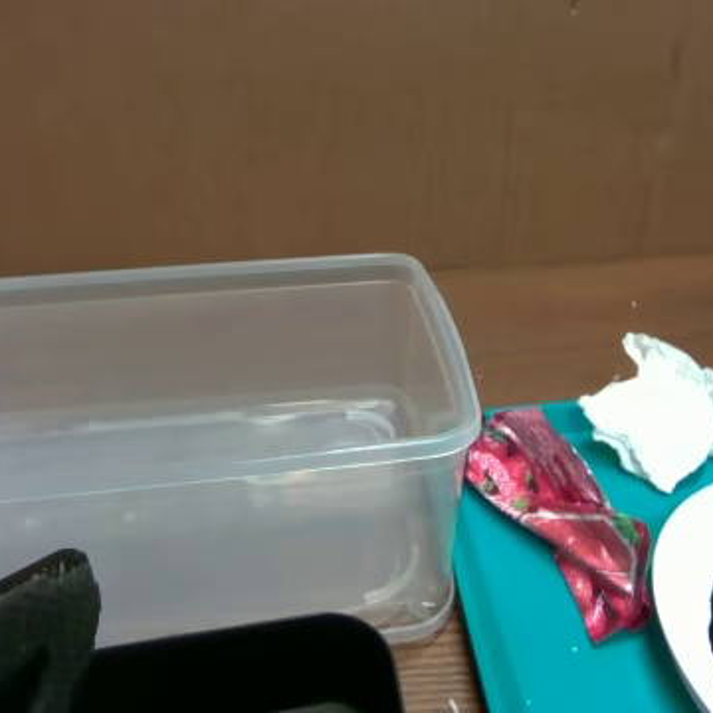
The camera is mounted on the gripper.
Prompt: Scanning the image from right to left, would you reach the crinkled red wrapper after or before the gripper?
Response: before

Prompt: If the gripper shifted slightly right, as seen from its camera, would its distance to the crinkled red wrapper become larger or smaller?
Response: smaller

